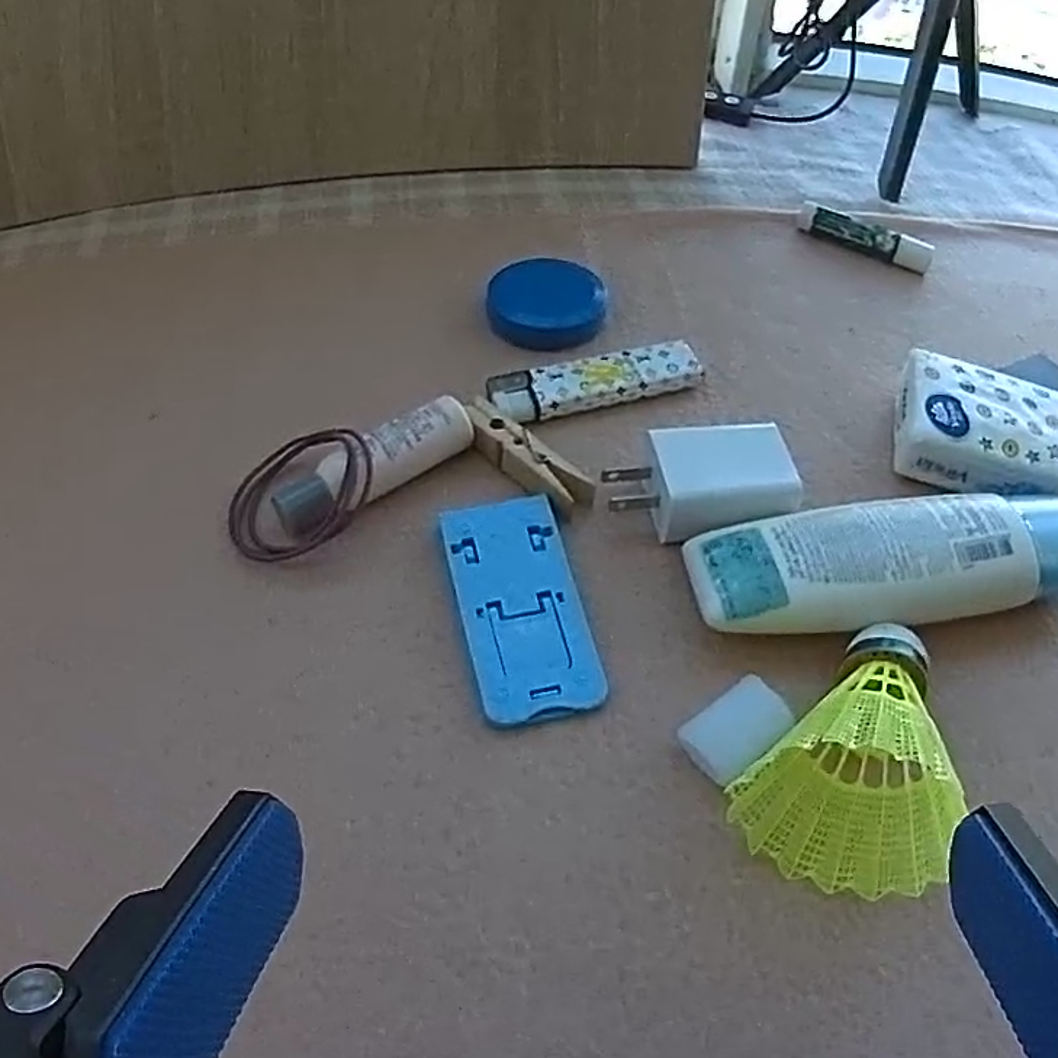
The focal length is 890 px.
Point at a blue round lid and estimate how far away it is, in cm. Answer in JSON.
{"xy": [544, 298], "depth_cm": 35.4}
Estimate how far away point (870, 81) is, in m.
0.565
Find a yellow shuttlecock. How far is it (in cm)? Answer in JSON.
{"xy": [851, 803], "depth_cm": 21.6}
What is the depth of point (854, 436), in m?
0.341
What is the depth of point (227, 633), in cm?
25.8
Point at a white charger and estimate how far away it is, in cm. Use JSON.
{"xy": [713, 475], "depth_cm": 29.0}
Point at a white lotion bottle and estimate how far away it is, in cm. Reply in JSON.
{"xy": [891, 560], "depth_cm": 27.0}
